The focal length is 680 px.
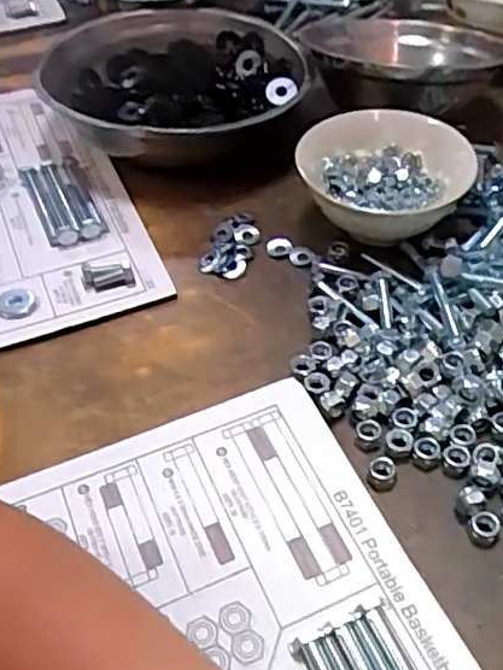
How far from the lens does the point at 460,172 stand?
0.575 m

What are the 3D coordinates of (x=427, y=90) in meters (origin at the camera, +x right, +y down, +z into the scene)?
(0.171, -0.234, 0.672)

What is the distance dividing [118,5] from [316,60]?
255 mm

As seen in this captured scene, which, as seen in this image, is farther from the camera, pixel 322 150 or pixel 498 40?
pixel 498 40

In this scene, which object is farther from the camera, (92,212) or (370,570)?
(92,212)

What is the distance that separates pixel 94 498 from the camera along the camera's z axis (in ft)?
1.413

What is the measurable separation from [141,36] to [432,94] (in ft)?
1.109

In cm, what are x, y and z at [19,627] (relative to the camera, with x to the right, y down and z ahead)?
(-8.9, 11.2, 25.9)

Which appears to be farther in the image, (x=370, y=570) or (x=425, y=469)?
(x=425, y=469)

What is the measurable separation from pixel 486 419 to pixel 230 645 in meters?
0.227

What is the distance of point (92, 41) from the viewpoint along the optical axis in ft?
2.475

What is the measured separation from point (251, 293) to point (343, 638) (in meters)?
0.310

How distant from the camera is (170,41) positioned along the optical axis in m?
0.819

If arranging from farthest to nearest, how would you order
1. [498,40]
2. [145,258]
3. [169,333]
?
[498,40] > [145,258] > [169,333]

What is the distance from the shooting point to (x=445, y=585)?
0.384 m

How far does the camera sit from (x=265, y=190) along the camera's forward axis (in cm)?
67.4

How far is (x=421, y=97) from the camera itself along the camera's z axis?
67.7 centimetres

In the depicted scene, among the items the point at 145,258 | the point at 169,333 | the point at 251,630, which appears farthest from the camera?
the point at 145,258

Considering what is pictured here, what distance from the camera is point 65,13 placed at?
0.976m

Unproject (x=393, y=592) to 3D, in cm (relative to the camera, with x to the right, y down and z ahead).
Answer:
(8.1, 14.6, 37.0)

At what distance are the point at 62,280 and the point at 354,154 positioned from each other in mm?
282

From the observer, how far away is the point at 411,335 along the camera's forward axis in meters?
0.513

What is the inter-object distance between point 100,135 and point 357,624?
0.503 meters
